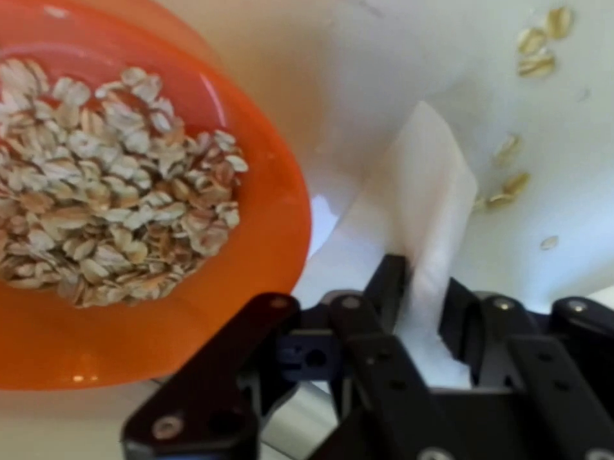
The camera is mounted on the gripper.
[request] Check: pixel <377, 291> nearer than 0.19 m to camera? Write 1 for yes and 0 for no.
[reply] 1
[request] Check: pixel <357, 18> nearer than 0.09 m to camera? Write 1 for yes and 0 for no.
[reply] 0
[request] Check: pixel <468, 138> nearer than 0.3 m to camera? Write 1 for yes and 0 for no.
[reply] 1
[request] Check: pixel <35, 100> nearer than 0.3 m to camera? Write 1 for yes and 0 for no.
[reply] 1
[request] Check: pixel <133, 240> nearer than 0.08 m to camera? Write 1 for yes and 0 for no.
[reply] 0
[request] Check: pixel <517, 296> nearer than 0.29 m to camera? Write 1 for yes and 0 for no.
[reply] 1
